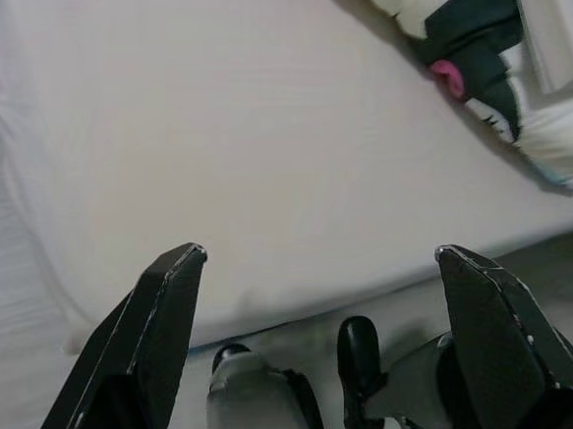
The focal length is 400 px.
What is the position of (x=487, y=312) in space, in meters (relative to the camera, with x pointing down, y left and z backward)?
(0.021, -0.042, -0.083)

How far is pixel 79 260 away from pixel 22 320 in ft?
1.342

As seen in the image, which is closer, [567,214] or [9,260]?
[567,214]

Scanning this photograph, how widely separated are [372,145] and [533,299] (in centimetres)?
21.1

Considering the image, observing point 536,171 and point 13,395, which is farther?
point 13,395

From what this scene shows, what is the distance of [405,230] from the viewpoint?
27.5 centimetres

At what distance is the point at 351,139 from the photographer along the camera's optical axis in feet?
0.901

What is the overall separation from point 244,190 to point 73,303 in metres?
0.117

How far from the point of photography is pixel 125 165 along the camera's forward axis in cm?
23.7

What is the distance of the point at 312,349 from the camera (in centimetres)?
69.0

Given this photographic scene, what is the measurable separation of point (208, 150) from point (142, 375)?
193 mm

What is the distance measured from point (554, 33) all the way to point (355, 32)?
122 mm

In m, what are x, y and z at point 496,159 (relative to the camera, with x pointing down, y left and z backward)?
(-0.041, -0.155, -0.291)

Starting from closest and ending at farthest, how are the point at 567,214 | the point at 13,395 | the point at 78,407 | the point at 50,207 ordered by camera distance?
1. the point at 78,407
2. the point at 50,207
3. the point at 567,214
4. the point at 13,395

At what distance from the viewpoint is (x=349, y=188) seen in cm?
27.1

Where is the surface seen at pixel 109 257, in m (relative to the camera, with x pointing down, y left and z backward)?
(0.025, 0.102, -0.232)

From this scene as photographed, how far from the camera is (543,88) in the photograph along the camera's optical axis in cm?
22.9

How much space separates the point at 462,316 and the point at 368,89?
21.9cm

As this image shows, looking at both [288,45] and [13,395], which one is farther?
[13,395]

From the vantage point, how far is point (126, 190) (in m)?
0.236

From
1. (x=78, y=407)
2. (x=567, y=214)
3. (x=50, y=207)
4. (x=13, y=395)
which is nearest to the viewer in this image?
(x=78, y=407)

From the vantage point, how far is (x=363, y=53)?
0.283m

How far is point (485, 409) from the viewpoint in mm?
81
